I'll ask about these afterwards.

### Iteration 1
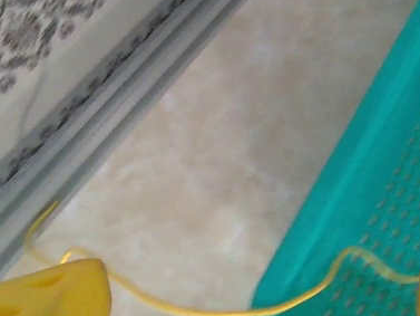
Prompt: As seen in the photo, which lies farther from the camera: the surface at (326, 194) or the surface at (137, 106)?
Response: surface at (137, 106)


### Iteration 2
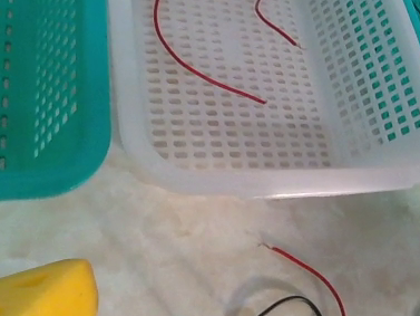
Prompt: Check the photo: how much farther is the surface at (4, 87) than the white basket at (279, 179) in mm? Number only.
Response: 63

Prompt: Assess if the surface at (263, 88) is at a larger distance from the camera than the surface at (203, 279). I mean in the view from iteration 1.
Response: yes

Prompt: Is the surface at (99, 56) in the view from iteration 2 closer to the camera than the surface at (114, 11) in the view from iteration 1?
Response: yes

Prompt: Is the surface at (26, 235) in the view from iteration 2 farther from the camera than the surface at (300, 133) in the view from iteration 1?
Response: no

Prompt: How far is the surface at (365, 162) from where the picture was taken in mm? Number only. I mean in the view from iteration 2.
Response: 390

